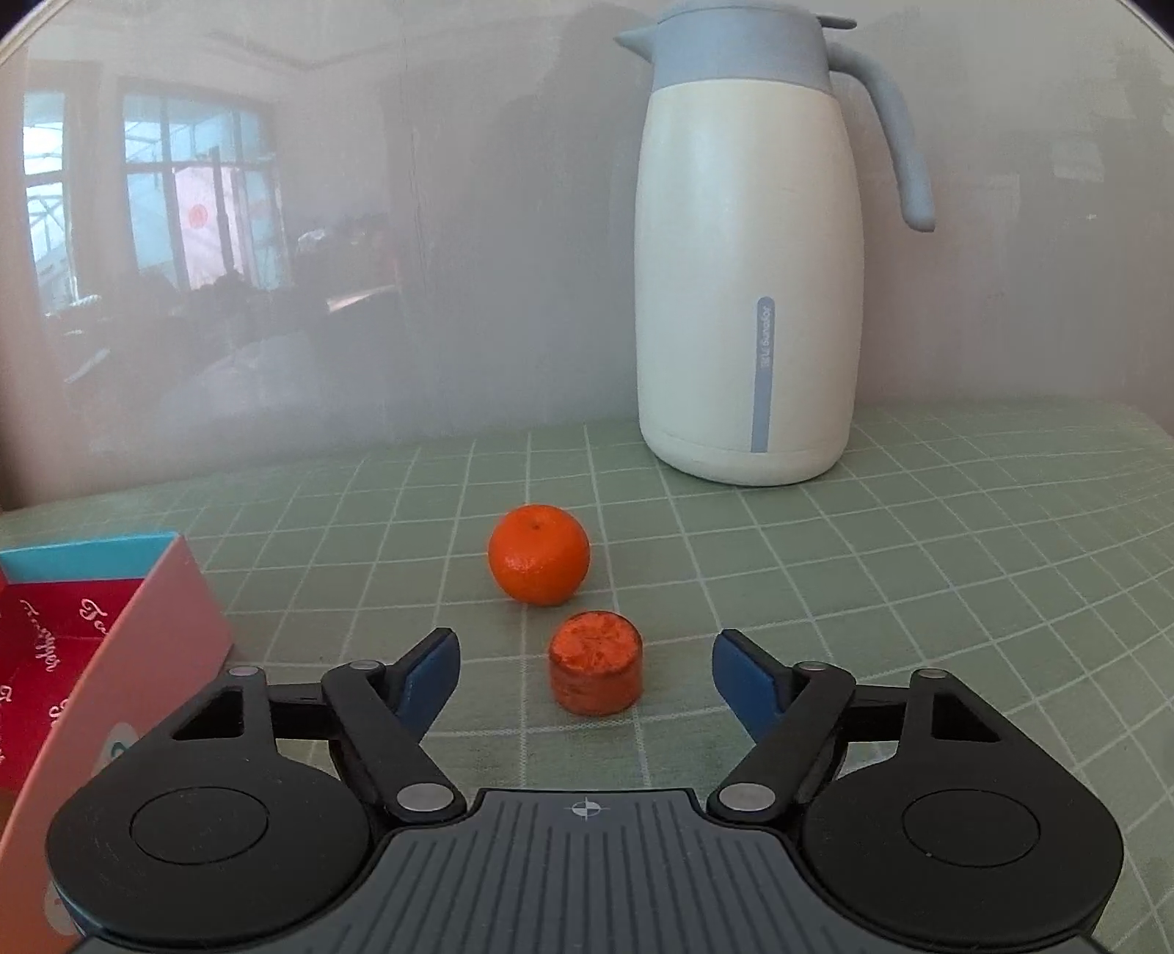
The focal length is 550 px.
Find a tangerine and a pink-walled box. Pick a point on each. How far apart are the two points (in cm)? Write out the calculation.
Tangerine: pixel (540, 551), depth ≈ 20.0 cm
Pink-walled box: pixel (140, 607), depth ≈ 14.0 cm
Gap in the image plane ≈ 13.7 cm
Depth gap = 20.0 - 14.0 = 6.0 cm
Straight-line distance = sqrt(gap in the image plane^2 + depth gap^2) = sqrt(13.7^2 + 6.0^2) = 15.0 cm
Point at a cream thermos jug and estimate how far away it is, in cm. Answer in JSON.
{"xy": [748, 197], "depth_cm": 21.6}
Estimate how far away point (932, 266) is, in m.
0.336
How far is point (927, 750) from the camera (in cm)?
6.4
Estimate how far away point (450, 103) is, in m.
0.281
